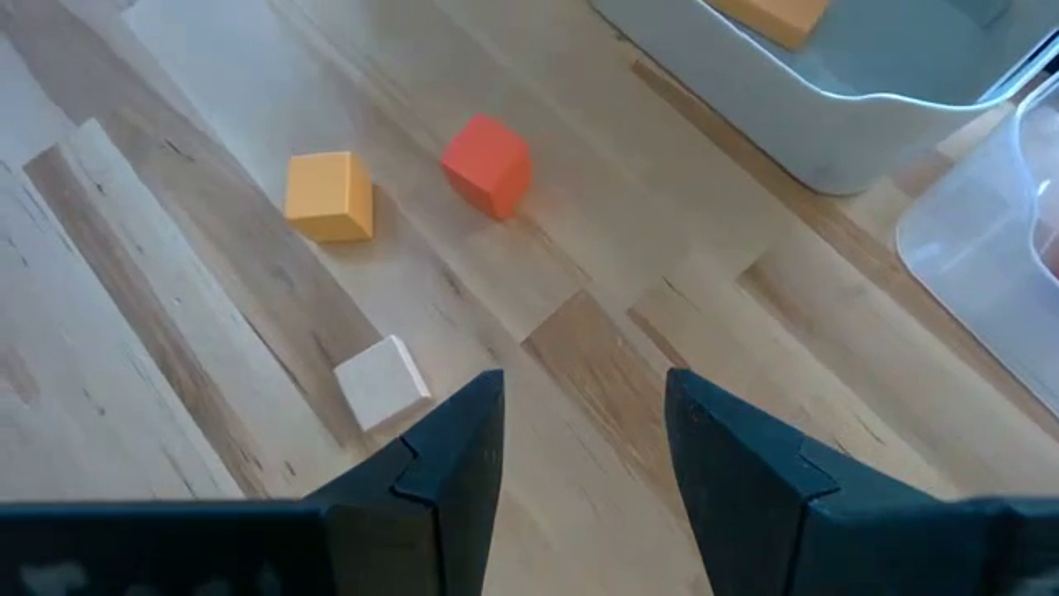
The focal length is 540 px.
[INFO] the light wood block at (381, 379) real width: 3.1cm.
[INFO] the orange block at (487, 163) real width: 3.9cm.
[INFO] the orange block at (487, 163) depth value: 23.0cm.
